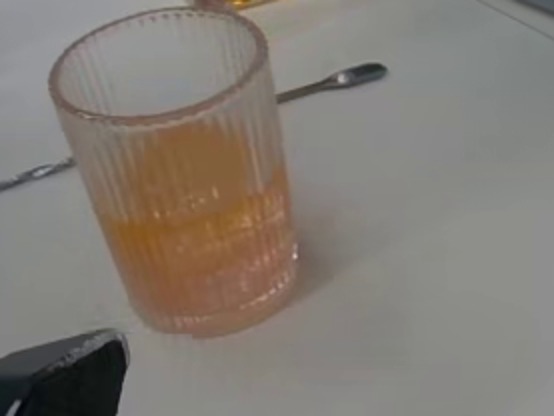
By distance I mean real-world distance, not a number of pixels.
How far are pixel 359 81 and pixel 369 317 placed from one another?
0.16 metres

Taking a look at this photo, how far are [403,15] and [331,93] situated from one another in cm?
9.0

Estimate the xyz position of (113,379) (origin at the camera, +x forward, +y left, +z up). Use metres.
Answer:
(0.090, 0.019, -0.020)

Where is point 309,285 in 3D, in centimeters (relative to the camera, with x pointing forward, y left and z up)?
(30.1, -1.2, -3.0)

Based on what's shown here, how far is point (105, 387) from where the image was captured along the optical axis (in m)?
0.09

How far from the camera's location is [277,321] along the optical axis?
0.29 metres

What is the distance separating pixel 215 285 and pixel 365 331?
2.22 inches

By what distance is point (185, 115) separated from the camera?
0.23 metres

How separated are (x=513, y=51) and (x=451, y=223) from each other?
0.14 metres

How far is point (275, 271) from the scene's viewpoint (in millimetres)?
282

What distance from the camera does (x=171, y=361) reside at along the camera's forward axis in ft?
0.91

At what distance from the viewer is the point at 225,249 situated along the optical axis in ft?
0.86

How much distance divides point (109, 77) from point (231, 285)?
82mm

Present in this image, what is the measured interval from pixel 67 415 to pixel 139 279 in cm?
19.9

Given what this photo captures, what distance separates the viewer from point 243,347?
0.919 feet

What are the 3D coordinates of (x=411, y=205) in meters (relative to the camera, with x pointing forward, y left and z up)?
(0.329, -0.056, 0.001)

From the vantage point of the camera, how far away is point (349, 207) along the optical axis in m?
0.33

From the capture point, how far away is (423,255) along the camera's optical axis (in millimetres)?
305
